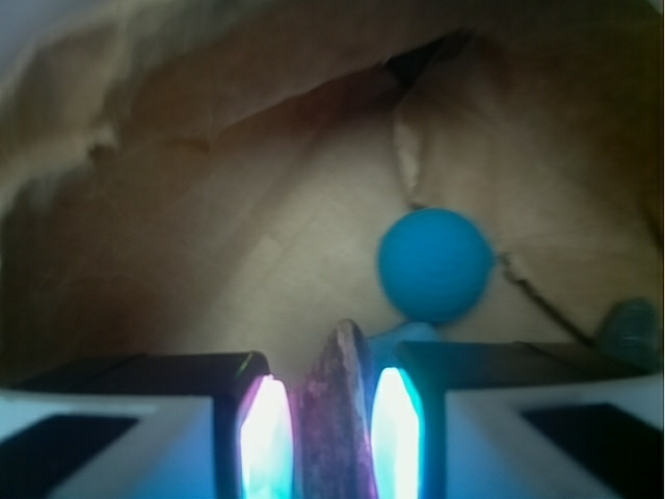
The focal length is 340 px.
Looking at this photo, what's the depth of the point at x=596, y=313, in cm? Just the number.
12.4
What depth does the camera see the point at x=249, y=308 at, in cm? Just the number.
14.0
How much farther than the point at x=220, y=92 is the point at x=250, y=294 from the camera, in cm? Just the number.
5.0
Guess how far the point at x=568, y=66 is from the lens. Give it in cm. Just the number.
11.5
